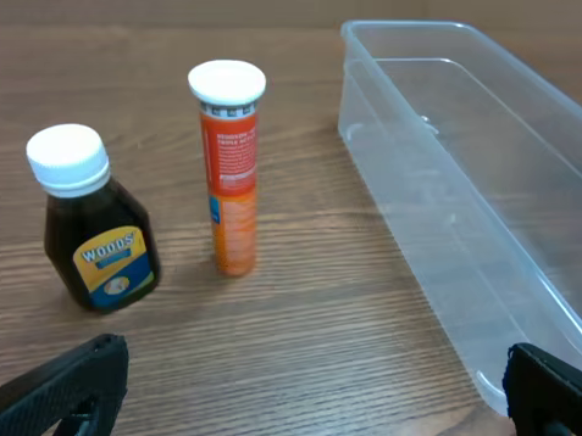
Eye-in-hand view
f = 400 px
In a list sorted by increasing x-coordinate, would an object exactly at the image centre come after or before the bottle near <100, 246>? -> after
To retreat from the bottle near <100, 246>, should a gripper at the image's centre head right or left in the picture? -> right
